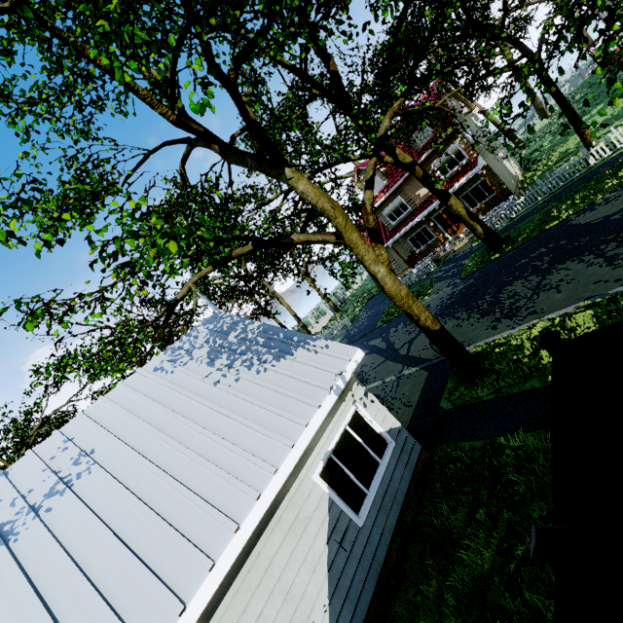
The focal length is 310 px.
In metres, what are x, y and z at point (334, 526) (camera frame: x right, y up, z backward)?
(0.42, -3.97, -5.76)

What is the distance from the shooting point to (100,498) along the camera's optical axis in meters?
5.21

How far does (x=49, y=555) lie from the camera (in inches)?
181

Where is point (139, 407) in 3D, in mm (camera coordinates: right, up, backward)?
(-3762, -2099, -6820)

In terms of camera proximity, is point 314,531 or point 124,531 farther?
point 314,531

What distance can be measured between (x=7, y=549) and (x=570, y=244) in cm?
1636

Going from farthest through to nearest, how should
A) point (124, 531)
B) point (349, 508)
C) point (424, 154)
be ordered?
point (424, 154) → point (349, 508) → point (124, 531)

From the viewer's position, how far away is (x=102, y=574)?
430 centimetres

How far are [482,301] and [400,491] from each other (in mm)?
8947

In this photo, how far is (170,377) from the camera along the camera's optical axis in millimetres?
7496

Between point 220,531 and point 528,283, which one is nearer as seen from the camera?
point 220,531

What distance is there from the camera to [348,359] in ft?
23.1

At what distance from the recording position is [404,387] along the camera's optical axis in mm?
11797

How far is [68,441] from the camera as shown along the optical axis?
20.5ft

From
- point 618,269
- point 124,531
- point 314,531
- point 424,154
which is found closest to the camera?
point 124,531

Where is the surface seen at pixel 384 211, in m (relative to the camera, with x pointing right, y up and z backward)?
(5.98, 8.12, -25.36)

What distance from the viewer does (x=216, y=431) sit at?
6.00 metres

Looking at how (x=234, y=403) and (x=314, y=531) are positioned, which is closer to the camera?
(x=314, y=531)

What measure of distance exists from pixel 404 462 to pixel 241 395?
4.06 metres

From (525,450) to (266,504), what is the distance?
4977mm

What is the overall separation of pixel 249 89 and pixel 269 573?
14610 mm

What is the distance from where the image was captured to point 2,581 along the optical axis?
4402 mm

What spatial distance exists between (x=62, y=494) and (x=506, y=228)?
20955 millimetres
